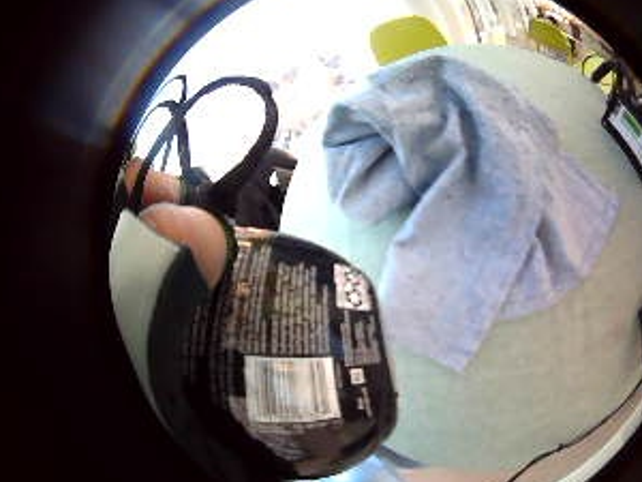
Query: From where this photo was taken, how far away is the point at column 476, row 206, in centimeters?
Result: 10.7 cm
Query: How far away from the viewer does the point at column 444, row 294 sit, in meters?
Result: 0.130 m
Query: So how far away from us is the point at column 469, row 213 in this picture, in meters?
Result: 0.112 m
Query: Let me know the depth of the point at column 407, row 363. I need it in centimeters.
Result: 14.9 cm
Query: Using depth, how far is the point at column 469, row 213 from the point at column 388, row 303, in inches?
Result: 4.9 in
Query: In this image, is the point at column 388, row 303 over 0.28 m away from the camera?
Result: No
